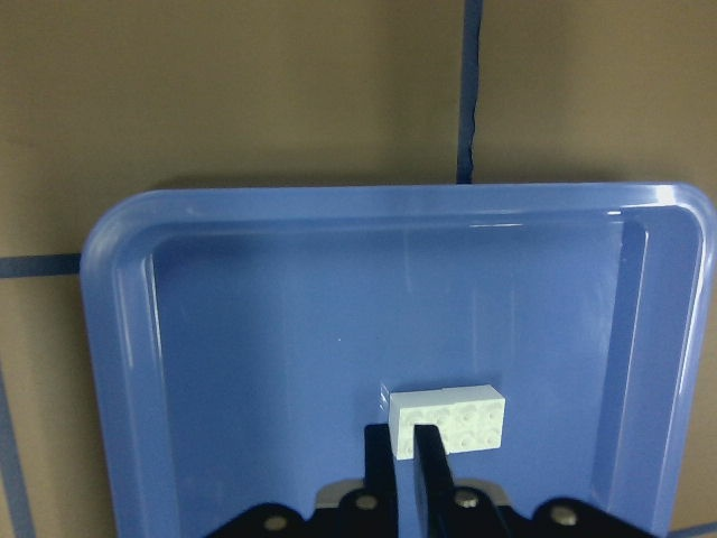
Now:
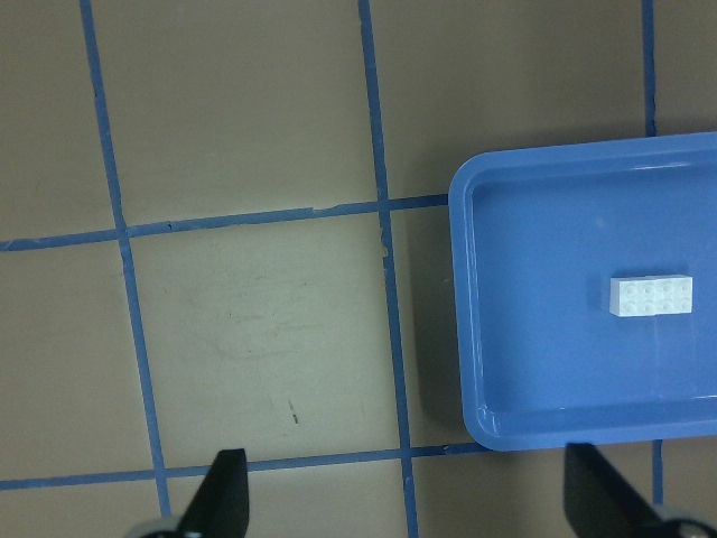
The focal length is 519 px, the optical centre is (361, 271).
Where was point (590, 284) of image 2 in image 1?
[361, 401]
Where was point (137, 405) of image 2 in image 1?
out of view
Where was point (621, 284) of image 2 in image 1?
[402, 412]
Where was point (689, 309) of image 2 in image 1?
[497, 444]
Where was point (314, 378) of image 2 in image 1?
out of view
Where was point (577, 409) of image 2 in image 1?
out of view
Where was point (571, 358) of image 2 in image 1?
hidden
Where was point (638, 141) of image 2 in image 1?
[440, 189]
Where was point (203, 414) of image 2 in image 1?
out of view
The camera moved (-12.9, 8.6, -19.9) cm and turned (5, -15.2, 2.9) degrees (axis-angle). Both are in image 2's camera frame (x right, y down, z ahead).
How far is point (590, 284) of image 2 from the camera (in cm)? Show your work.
In image 1: (361, 401)
Lens distortion: small
Without the rotation = (361, 401) rotated by (-5, 15.2, -2.9) degrees = (512, 453)
Parallax in y = 453 − 284 = 169 px
Pixels from centre = 453 − 271 = 182 px
Depth = (focal length × move down − pixels from centre × move ahead) ÷ parallax = (519 × 8.6 − 182 × (-19.9)) ÷ 169 = (4463.4 − (-3621.8)) ÷ 169 = 8085.2 ÷ 169 = 47.8 cm
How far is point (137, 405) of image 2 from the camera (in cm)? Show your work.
In image 1: out of view, so can't triangulate
Depth ≈ 50.1 cm
